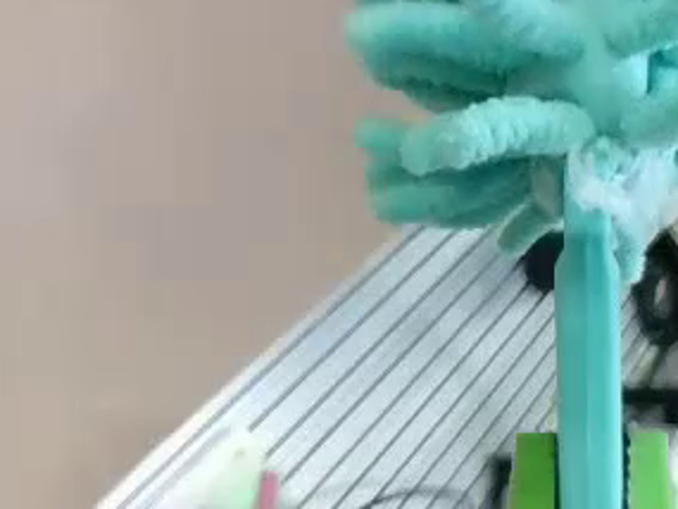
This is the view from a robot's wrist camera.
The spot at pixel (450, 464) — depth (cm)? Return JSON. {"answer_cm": 89.9}
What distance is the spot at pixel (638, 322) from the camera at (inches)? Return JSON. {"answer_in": 46.7}
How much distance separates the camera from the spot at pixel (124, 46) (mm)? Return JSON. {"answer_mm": 516}
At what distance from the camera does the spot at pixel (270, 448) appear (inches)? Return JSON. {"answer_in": 29.5}
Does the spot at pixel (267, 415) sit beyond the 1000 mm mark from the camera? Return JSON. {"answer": false}
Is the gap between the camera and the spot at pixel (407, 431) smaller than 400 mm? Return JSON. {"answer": false}
